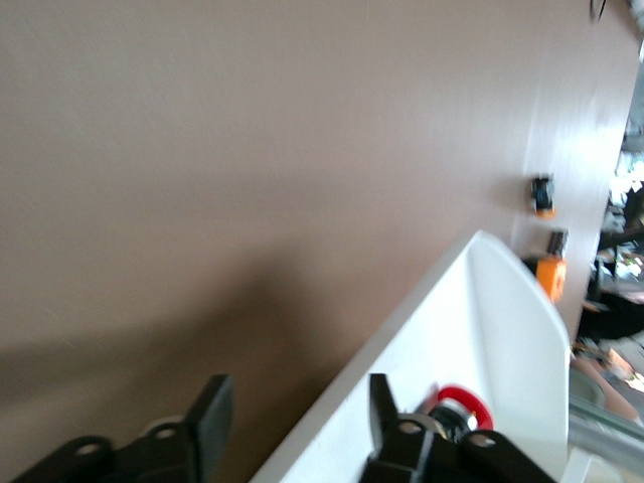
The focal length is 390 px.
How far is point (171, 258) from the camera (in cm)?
26.7
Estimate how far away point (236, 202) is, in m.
0.29
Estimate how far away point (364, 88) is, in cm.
36.3
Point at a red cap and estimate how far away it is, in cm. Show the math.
Pixel: (465, 397)
Edge pixels: (442, 387), (492, 422)
Size in the image = √((492 − 442)² + (422 − 387)²) = 61 px
Actual size ≈ 4.7 cm
Depth = focal length × actual size ÷ size in the image = 390 × 4.7 ÷ 61 = 30.0 cm
